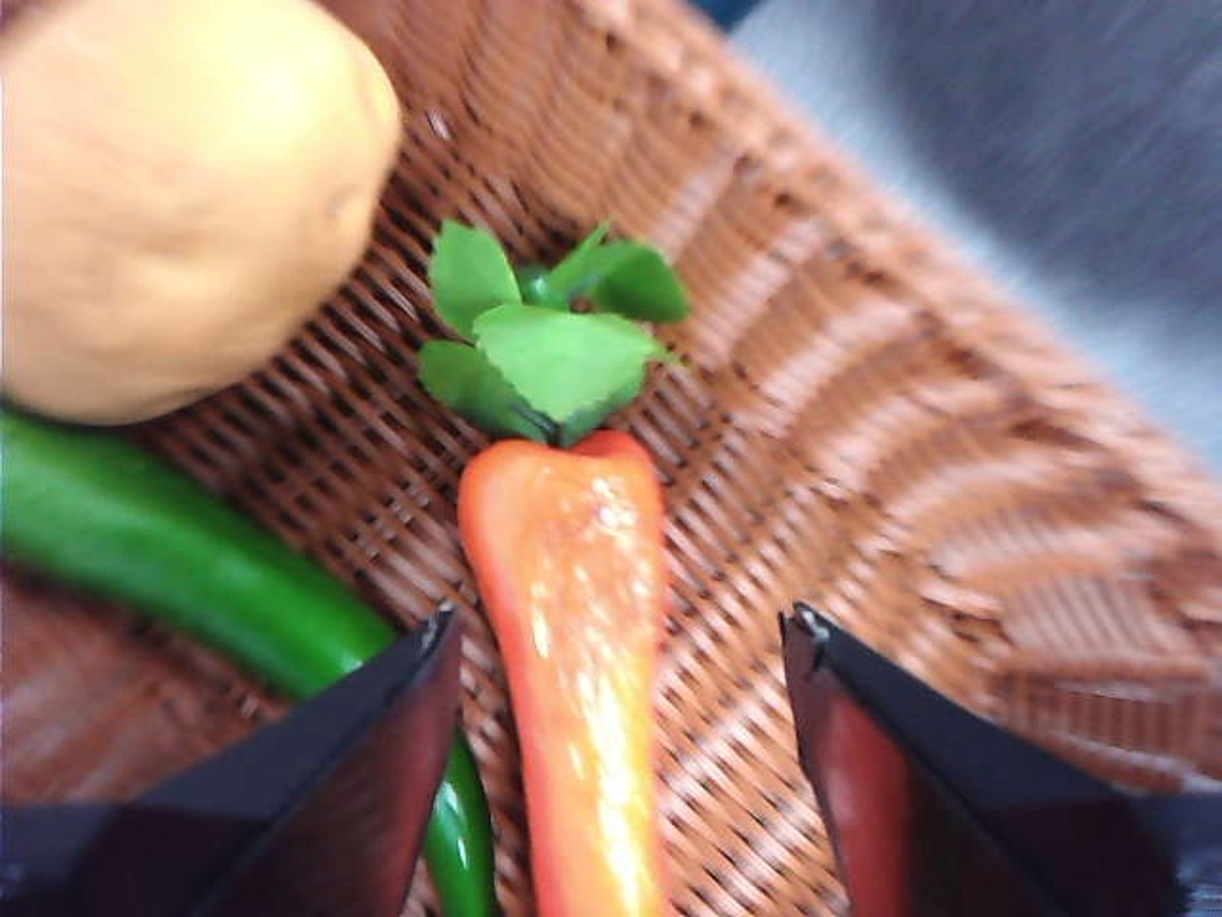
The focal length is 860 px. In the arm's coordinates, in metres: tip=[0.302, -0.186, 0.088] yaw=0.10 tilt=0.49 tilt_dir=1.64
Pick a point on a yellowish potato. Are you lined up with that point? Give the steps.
Yellowish potato: pixel (201, 144)
Spot straight below the gripper: (622, 623)
Gap right in the image ≈ -0.071 m
Gap up in the image ≈ 0.082 m
Image right, in the arm's axes = (cos(yaw), sin(yaw)) = (cos(0.10), sin(0.10)) = (0.995, 0.100)
Image up, in the arm's axes = (-sin(yaw), cos(yaw)) = (-0.100, 0.995)
Move = gap right * image right + gap up * image up = -0.071 * (0.995, 0.100) + 0.082 * (-0.100, 0.995) = (-0.079, 0.074) m
Target = tip + move = (0.302, -0.186) + (-0.079, 0.074) = (0.223, -0.112) m
Length of the move = sqrt((-0.079)^2 + 0.074^2) = 0.108 m
Lined up (within 0.02 m)? 0.108 >= 0.02, so no
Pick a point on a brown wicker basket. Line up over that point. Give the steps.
Brown wicker basket: pixel (881, 447)
Spot straight below the gripper: (622, 623)
Gap right in the image ≈ 0.057 m
Gap up in the image ≈ 0.036 m
Image right, in the arm's axes = (cos(yaw), sin(yaw)) = (cos(0.10), sin(0.10)) = (0.995, 0.100)
Image up, in the arm's axes = (-sin(yaw), cos(yaw)) = (-0.100, 0.995)
Move = gap right * image right + gap up * image up = 0.057 * (0.995, 0.100) + 0.036 * (-0.100, 0.995) = (0.053, 0.042) m
Target = tip + move = (0.302, -0.186) + (0.053, 0.042) = (0.355, -0.144) m
Length of the move = sqrt(0.053^2 + 0.042^2) = 0.068 m
Lined up already (within 0.02 m)? 0.068 >= 0.02, so no
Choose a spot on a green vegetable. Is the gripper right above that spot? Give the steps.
Green vegetable: pixel (548, 363)
Spot straight below the gripper: (622, 623)
Gap right in the image ≈ -0.012 m
Gap up in the image ≈ 0.043 m
Image right, in the arm's axes = (cos(yaw), sin(yaw)) = (cos(0.10), sin(0.10)) = (0.995, 0.100)
Image up, in the arm's axes = (-sin(yaw), cos(yaw)) = (-0.100, 0.995)
Move = gap right * image right + gap up * image up = -0.012 * (0.995, 0.100) + 0.043 * (-0.100, 0.995) = (-0.016, 0.042) m
Target = tip + move = (0.302, -0.186) + (-0.016, 0.042) = (0.286, -0.144) m
Length of the move = sqrt((-0.016)^2 + 0.042^2) = 0.045 m
Lined up (within 0.02 m)? 0.045 >= 0.02, so no
